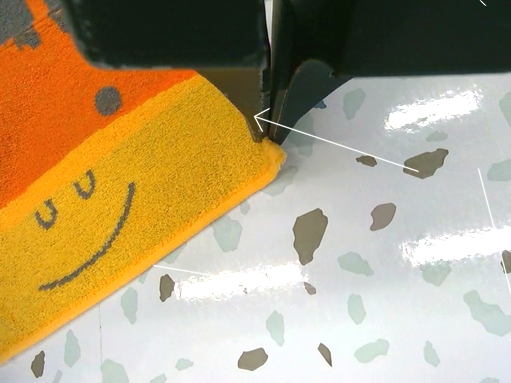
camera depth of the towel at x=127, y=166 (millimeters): 168
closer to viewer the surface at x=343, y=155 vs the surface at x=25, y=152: surface at x=343, y=155
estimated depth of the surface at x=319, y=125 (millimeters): 148
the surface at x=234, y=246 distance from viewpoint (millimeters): 147
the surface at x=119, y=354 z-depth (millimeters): 151
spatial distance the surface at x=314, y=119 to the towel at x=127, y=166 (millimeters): 101
